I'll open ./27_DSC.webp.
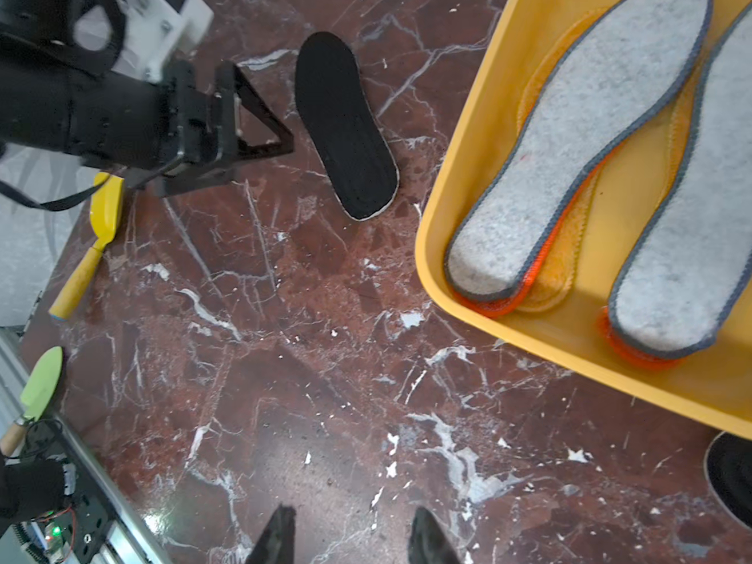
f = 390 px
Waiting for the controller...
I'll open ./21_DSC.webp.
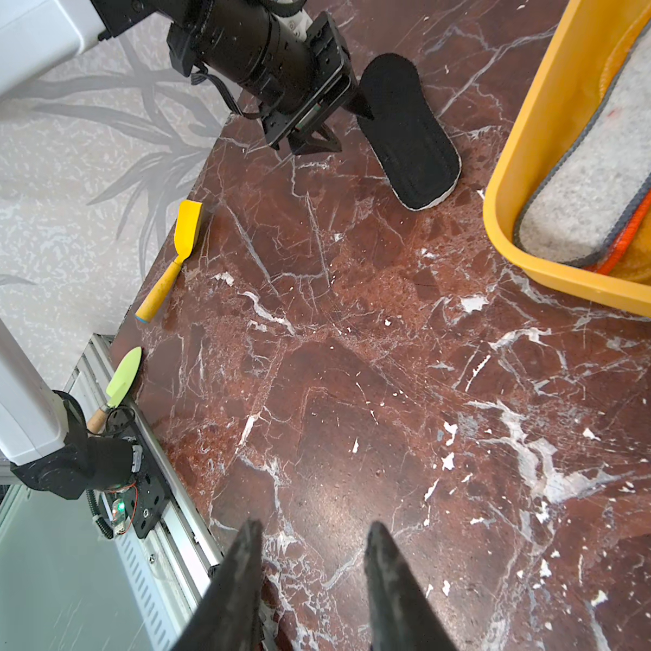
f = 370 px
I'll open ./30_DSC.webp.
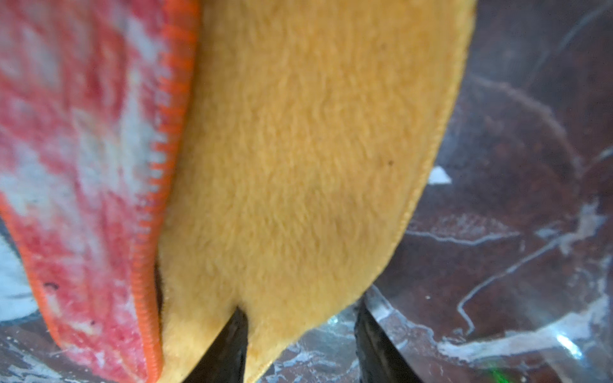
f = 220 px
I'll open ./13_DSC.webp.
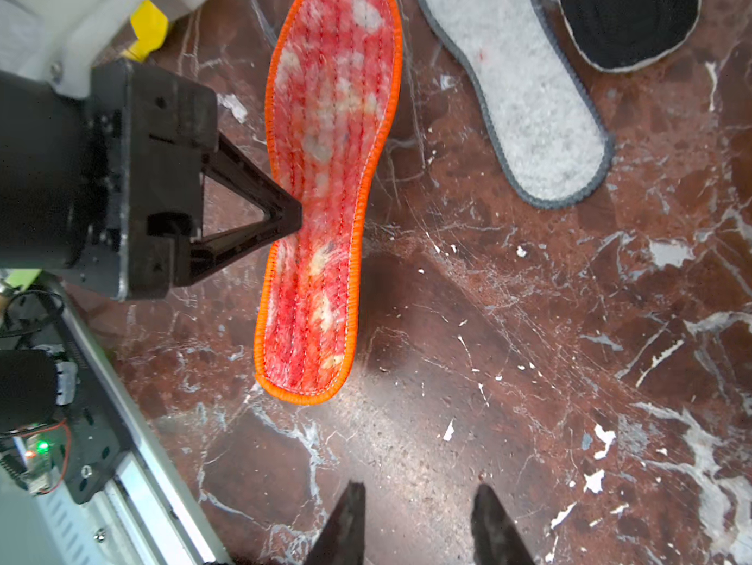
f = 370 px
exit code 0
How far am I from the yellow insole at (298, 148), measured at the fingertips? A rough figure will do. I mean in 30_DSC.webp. 7 cm.
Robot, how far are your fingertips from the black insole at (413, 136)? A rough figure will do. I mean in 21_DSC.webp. 39 cm.
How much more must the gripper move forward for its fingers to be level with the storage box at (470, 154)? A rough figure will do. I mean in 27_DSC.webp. 25 cm.
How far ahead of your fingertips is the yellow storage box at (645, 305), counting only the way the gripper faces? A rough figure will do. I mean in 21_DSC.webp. 12 cm.
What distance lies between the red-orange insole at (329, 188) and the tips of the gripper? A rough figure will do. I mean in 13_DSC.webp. 16 cm.
